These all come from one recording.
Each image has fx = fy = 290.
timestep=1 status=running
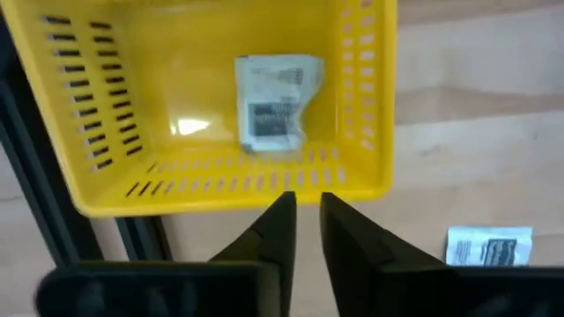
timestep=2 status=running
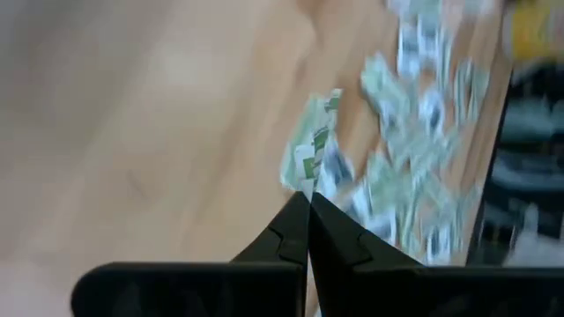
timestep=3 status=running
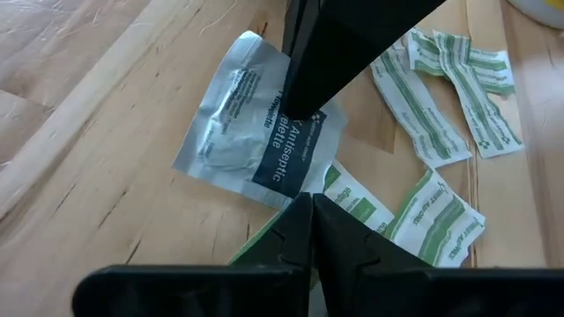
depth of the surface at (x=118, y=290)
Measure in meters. roughly 0.034 m
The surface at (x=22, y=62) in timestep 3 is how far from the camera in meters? roughly 0.085 m
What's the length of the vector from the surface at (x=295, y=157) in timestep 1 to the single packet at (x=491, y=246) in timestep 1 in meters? roughly 0.161 m
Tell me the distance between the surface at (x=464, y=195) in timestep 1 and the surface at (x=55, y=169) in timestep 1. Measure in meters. roughly 0.274 m
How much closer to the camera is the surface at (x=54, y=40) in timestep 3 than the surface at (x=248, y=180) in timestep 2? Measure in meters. 0.128 m
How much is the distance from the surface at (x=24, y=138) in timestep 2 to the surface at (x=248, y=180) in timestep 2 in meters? roughly 0.131 m
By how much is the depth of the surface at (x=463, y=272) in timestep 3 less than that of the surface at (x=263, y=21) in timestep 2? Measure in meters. 0.184 m
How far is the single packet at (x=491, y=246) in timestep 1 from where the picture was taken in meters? roughly 0.205 m
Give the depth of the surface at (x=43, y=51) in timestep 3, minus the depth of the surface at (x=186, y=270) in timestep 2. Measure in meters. 0.054 m
